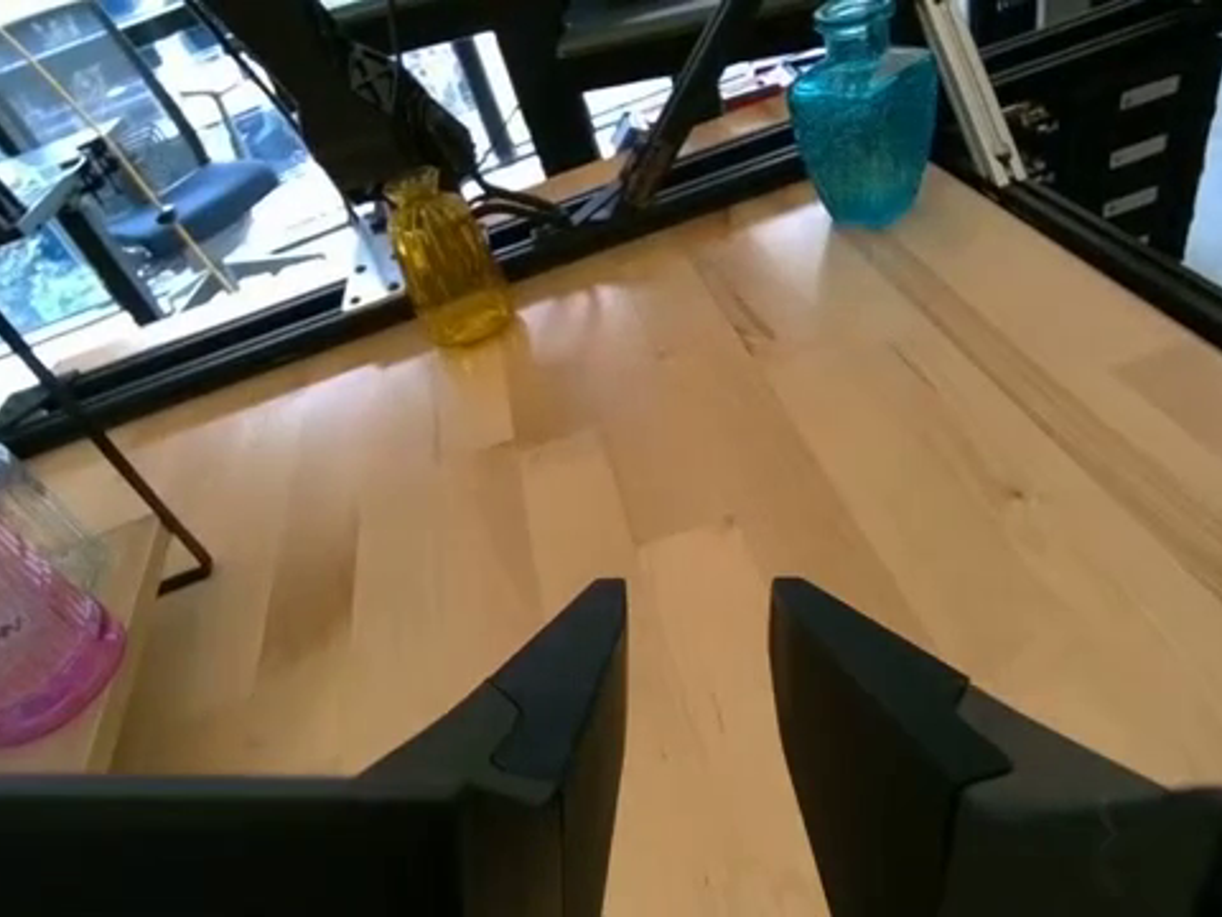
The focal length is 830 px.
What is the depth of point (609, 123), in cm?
89.6
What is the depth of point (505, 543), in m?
0.403
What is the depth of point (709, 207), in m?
0.604
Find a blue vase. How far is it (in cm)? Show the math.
Pixel: (861, 100)
Edge pixels: (793, 114), (935, 114)
Apparent size = 935 - 793 = 142 px
Physical size ≈ 8.5 cm
Depth = focal length × physical size / apparent size = 830 × 8.5 / 142 = 49.7 cm
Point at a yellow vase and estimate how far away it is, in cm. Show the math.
Pixel: (439, 238)
Edge pixels: (409, 174), (478, 339)
Apparent size = √((478 - 409)² + (339 - 174)²) = 179 px
Physical size ≈ 11.0 cm
Depth = focal length × physical size / apparent size = 830 × 11.0 / 179 = 51.0 cm
